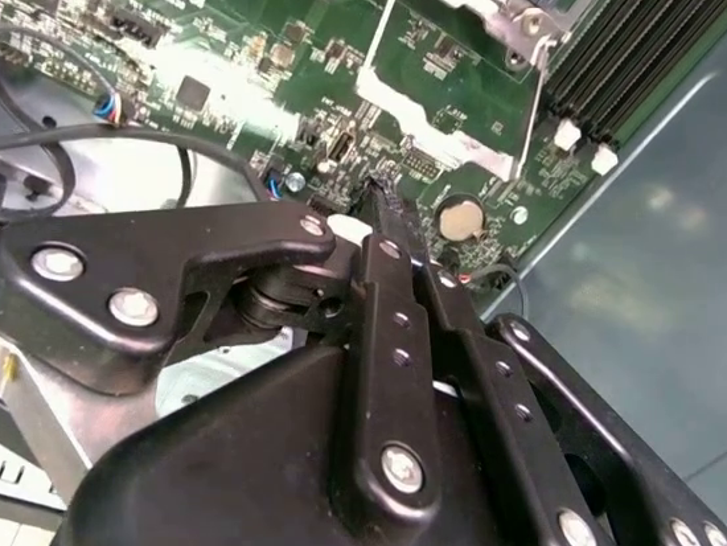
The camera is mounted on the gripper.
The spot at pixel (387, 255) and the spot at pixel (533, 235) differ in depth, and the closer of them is the spot at pixel (387, 255).
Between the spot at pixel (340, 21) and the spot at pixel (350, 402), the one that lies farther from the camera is the spot at pixel (340, 21).
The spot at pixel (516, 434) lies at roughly 3.3 inches from the camera.
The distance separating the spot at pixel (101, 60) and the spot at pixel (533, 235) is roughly 7.7 inches.
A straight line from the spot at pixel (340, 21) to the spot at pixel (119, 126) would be 3.6 inches long.
